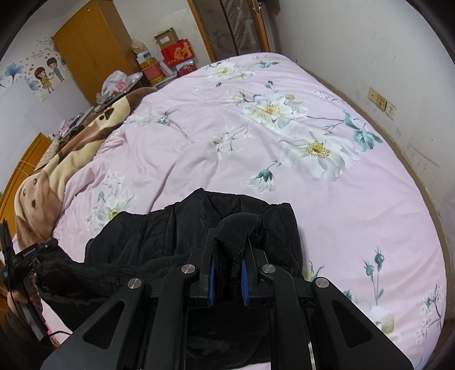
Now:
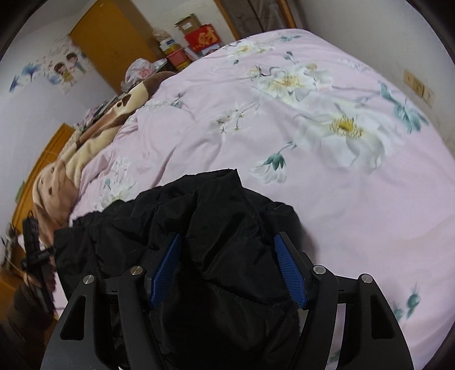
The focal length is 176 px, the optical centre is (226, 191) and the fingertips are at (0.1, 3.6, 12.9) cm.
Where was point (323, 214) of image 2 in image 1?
[303, 209]
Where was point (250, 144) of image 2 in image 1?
[243, 162]
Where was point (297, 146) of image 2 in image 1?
[281, 164]
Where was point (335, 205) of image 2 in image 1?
[312, 202]
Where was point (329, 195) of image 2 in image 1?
[307, 197]
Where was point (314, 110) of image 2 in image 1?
[293, 136]
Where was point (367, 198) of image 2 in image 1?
[333, 196]
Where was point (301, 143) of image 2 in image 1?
[284, 161]
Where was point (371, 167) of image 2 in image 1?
[335, 176]
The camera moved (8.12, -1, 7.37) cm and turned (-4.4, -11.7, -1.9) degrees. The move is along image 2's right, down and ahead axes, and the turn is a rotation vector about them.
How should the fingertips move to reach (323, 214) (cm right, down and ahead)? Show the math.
Same point in image 1: (303, 209)
Lens distortion: significant, but it mostly cancels in the depth
Without the rotation = (303, 209) rotated by (4.4, 11.7, 1.9) degrees = (350, 200)
Disparity in x = 350 - 323 = 27 px
Pixels from centre = 350 - 226 = 124 px
Depth = (focal length * move right - pixels from centre * move ahead) / disparity = (176 * 8.12 - 124 * 7.37) / 27 = (1429.12 - 913.88) / 27 = 515.24 / 27 = 19.1 cm
Right of the camera ≈ 11.9 cm
Down from the camera ≈ 2.9 cm
Offset = (right, down, depth) - fingertips = (11.9, 2.9, 19.1) - (0.1, 3.6, 12.9) = (11.8, -0.7, 6.2) cm
Would closing now pinch that exact spot? no
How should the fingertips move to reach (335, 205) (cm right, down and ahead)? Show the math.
Same point in image 1: (312, 202)
Lens distortion: too large to triangulate
Estimated depth ≈ 18.4 cm
Right of the camera ≈ 13.4 cm
Down from the camera ≈ 1.8 cm
Offset = (right, down, depth) - fingertips = (13.4, 1.8, 18.4) - (0.1, 3.6, 12.9) = (13.3, -1.8, 5.5) cm
Would closing now pinch that exact spot? no
